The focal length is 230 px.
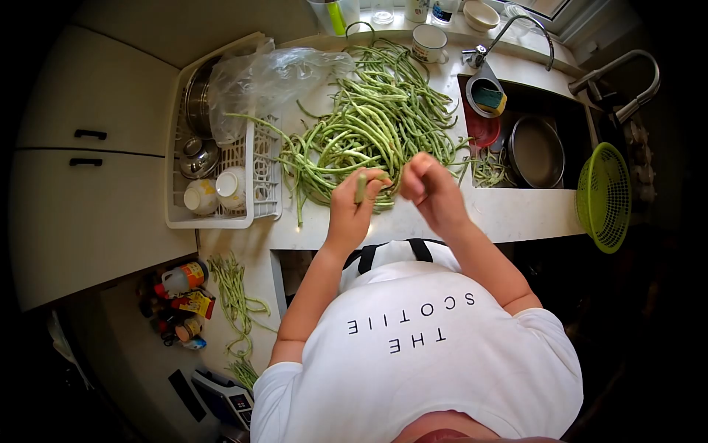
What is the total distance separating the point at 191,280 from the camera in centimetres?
57.6

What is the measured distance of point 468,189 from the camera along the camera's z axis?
1.696 feet

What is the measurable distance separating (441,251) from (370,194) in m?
0.220

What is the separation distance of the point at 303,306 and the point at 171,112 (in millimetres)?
672

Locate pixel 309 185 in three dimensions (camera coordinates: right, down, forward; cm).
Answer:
(-11.9, -8.1, 57.0)

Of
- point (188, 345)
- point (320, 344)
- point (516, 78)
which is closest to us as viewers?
point (320, 344)

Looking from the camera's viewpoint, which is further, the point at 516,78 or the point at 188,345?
the point at 188,345

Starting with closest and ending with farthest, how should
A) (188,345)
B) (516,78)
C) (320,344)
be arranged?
1. (320,344)
2. (516,78)
3. (188,345)

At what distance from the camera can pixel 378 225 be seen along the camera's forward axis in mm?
568

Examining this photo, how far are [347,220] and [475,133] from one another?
68.2 cm

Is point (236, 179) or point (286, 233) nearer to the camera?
point (236, 179)

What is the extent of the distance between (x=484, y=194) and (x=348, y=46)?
0.553 meters

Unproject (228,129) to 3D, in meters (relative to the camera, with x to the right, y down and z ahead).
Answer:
(-0.286, -0.198, 0.422)

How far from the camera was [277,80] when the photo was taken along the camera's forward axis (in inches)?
14.56

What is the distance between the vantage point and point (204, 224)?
1.628 feet

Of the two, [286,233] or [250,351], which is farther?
[250,351]

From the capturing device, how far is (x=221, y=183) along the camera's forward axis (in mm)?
465

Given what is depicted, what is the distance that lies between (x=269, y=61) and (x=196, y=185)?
39.2 centimetres

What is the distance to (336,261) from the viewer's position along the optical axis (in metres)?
0.317

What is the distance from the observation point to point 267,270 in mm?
621

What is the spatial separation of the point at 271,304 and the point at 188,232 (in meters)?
0.356

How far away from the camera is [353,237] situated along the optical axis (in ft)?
1.011

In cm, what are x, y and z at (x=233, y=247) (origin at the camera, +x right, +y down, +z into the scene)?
(-38.0, 9.3, 63.0)
